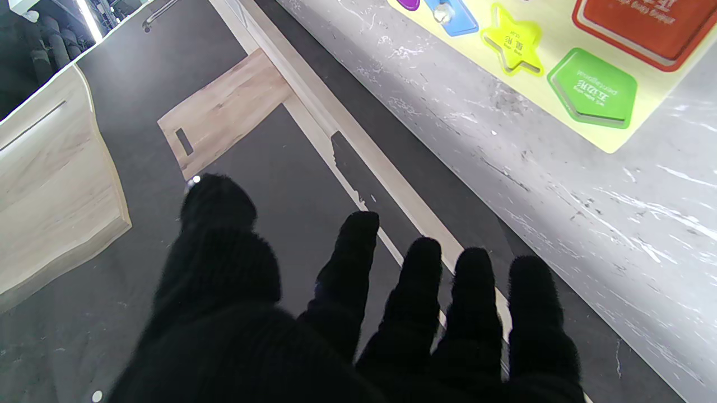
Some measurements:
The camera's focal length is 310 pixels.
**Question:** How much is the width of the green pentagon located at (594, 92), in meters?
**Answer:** 0.046 meters

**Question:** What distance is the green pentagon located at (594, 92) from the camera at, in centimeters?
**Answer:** 16.2 centimeters

